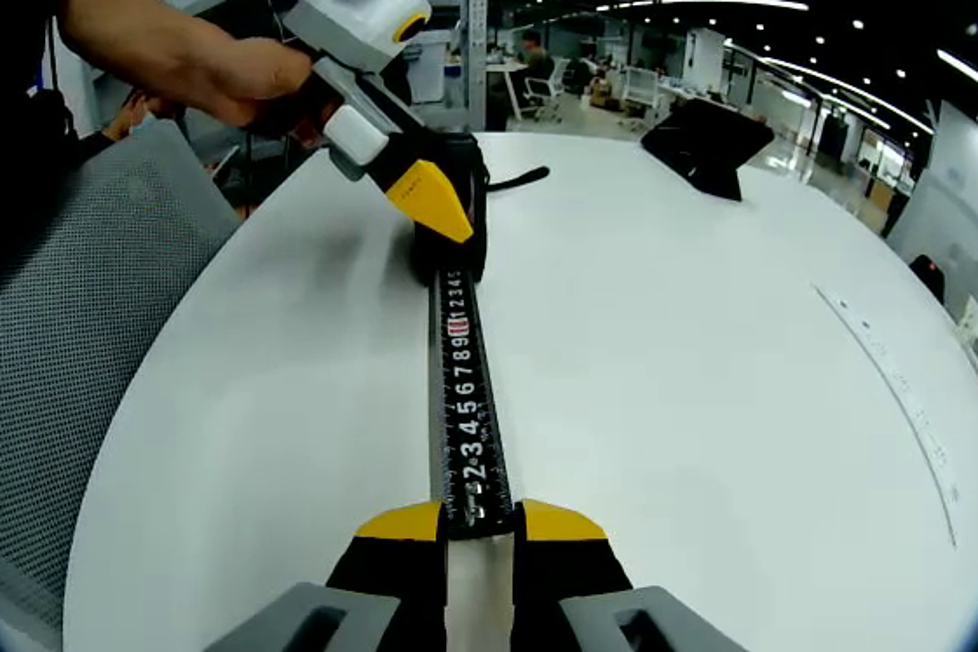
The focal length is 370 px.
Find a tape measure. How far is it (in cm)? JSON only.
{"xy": [475, 494], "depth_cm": 11.2}
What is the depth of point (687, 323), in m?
0.214
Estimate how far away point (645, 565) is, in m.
0.110
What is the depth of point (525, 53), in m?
3.708
